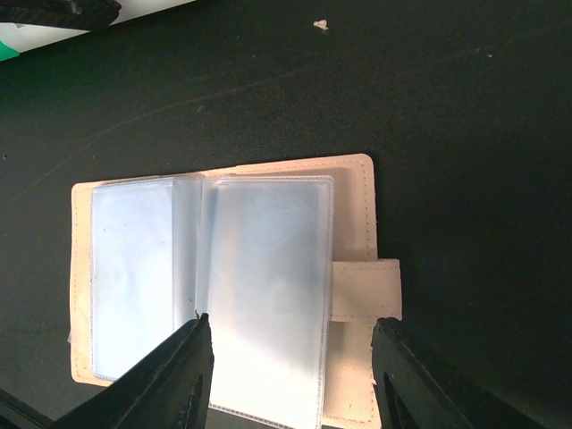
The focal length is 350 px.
Prompt: i need the depth for the tan card holder at 353,197
[A] 13.5 cm
[B] 20.7 cm
Response: A

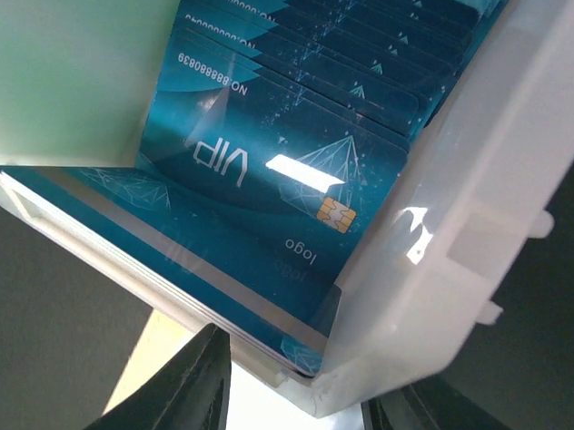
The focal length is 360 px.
Prompt: i need the depth for the white bin at 470,233
[A] 2.5 cm
[B] 0.7 cm
[C] 4.6 cm
[D] 1.4 cm
Response: C

